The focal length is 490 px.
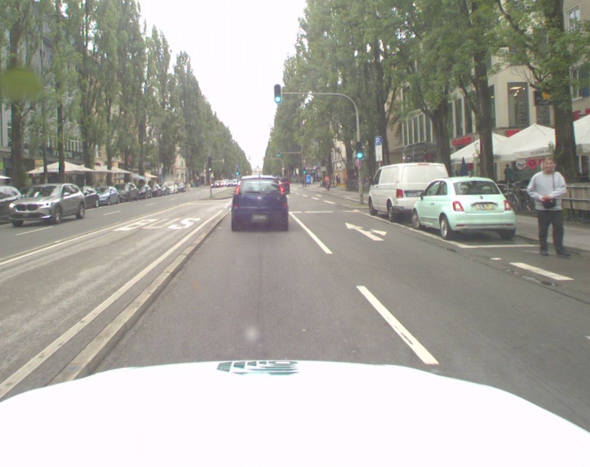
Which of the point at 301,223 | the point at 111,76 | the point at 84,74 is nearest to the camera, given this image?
the point at 301,223

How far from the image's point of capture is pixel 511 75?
111ft

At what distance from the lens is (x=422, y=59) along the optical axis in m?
16.9

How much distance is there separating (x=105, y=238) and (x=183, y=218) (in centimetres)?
649

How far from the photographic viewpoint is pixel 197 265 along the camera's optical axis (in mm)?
8658

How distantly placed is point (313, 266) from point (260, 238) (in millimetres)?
4220

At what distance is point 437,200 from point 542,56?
4591 mm

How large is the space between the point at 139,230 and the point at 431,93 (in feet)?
54.4

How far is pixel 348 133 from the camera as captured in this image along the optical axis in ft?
150

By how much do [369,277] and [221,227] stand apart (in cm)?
813

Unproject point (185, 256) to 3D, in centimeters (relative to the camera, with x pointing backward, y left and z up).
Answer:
(-909, 207, -40)

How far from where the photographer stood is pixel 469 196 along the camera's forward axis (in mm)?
12070

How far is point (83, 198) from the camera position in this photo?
855 inches

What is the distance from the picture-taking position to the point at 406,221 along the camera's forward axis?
17214 millimetres

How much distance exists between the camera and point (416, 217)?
14637 mm

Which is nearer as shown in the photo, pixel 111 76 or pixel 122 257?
pixel 122 257

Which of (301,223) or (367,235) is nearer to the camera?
(367,235)

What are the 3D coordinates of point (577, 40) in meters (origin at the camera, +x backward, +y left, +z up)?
(-10.55, -5.86, 4.03)

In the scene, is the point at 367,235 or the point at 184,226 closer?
the point at 367,235

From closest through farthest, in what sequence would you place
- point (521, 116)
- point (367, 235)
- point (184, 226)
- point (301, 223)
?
point (367, 235) → point (184, 226) → point (301, 223) → point (521, 116)

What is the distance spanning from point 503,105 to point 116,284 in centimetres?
3340

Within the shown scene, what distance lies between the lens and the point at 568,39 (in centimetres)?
1139

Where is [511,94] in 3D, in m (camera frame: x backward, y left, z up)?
(-34.68, -14.74, 9.54)
